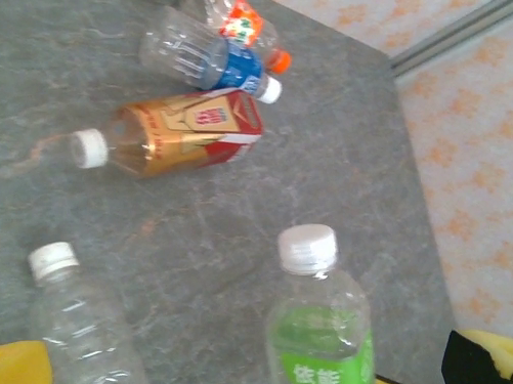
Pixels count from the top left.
If the labelled bottle at column 181, row 49 were moved across to the opposite side of the gripper, which way would it go in the image, right or left?
a. right b. left
a
Turn the image a quarter turn anticlockwise: which of the labelled bottle at column 181, row 49 or the gold-labelled bottle at column 190, row 131 is then nearer the right-hand edge?
a. the gold-labelled bottle b. the labelled bottle
a
As the wrist camera sees it, which direction, left or right, takes the gripper away from contact with the gold-labelled bottle at column 190, row 131?
a. left b. right
b
